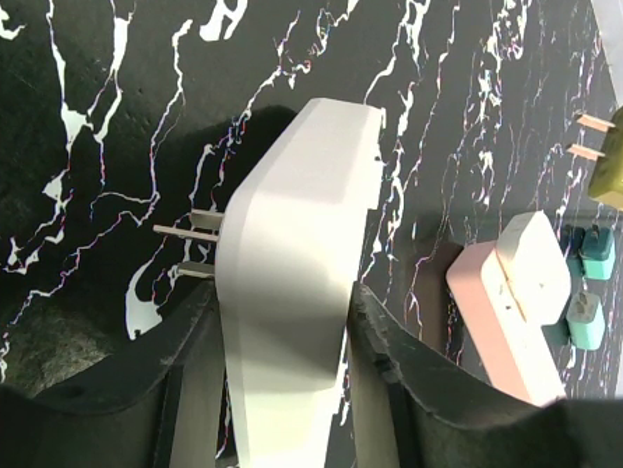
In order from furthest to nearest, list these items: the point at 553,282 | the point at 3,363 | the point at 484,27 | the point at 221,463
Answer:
1. the point at 484,27
2. the point at 553,282
3. the point at 221,463
4. the point at 3,363

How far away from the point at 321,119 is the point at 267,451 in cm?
11.2

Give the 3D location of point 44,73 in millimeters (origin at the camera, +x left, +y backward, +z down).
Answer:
(75, -150, -45)

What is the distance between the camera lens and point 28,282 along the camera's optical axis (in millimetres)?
149

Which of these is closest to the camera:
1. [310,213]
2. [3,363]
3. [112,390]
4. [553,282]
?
[112,390]

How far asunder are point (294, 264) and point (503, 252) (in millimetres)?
248

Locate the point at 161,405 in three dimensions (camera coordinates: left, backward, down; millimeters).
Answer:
(20, -73, 23)

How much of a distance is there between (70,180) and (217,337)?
7.3 centimetres

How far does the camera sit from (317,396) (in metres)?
0.149

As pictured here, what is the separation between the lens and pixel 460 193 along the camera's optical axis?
0.362 metres

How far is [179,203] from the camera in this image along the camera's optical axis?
188 millimetres

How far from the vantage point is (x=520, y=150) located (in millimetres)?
448

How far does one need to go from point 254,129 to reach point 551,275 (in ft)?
0.777

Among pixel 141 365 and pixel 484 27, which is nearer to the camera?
pixel 141 365

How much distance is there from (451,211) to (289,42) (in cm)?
17.3

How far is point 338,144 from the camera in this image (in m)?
0.161

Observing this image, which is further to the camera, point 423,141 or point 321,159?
point 423,141

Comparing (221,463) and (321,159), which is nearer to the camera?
(321,159)

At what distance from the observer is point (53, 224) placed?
6.06 inches

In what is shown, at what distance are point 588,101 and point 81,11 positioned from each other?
0.598m

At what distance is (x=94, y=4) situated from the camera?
16.0 centimetres

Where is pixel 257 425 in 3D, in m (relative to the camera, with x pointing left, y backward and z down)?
(0.016, -0.165, 0.058)

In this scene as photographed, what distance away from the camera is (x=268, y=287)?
12.5cm
